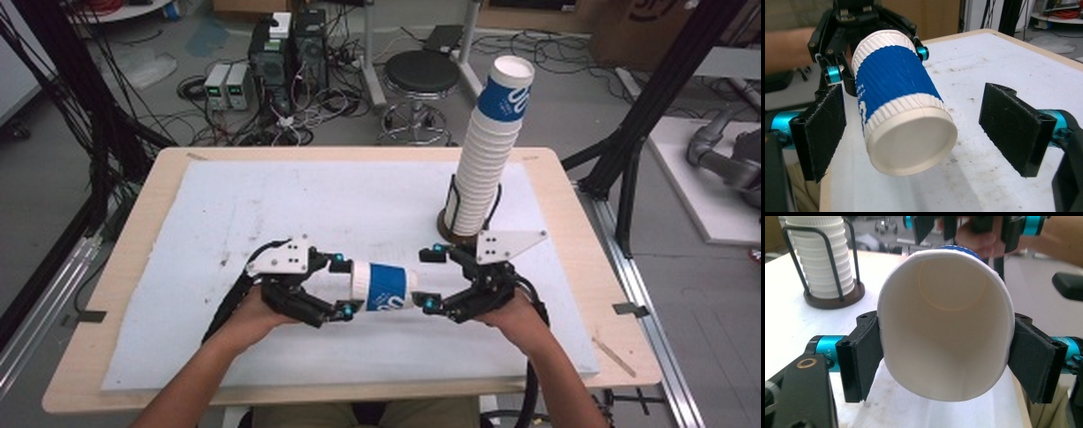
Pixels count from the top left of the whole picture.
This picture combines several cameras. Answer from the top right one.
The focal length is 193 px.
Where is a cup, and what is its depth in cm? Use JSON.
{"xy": [900, 88], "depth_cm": 11.3}
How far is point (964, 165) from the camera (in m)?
0.246
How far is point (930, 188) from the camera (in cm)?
22.7
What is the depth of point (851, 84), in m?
0.165
